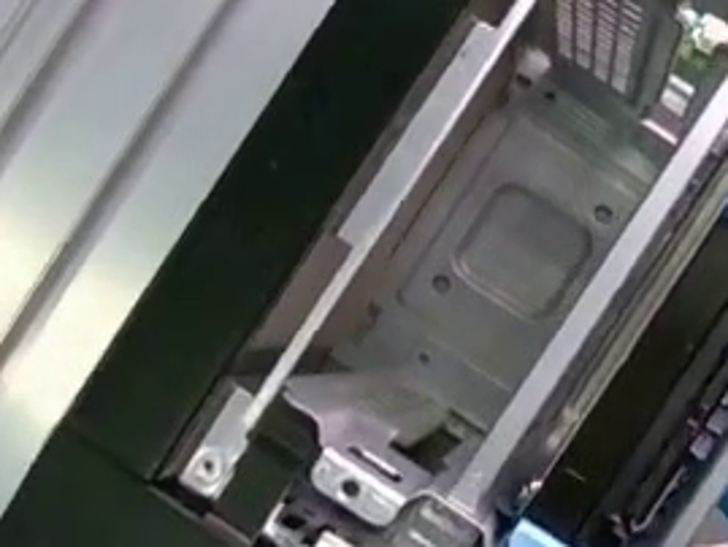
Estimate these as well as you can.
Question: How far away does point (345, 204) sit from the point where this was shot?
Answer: approx. 18.6 cm

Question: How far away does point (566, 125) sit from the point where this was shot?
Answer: approx. 34.6 cm

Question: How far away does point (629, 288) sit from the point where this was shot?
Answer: approx. 19.7 cm

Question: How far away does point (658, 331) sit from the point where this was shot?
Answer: approx. 19.2 cm

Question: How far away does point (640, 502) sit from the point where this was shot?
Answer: approx. 19.1 cm

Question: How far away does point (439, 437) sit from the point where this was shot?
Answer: approx. 29.0 cm

